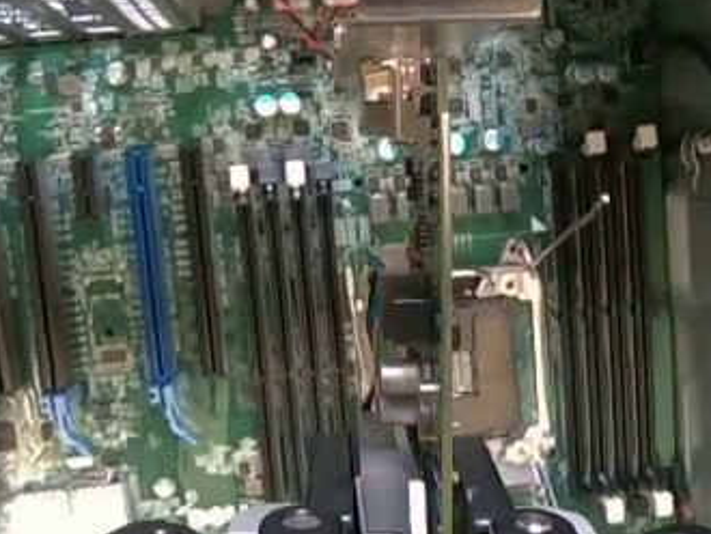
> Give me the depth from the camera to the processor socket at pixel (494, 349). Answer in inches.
13.5 in.
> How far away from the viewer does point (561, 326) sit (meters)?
0.345 m.
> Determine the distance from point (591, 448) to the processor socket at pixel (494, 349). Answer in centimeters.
5.9 cm.
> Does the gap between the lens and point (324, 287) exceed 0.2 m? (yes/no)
Yes.
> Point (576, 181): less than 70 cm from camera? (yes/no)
Yes.
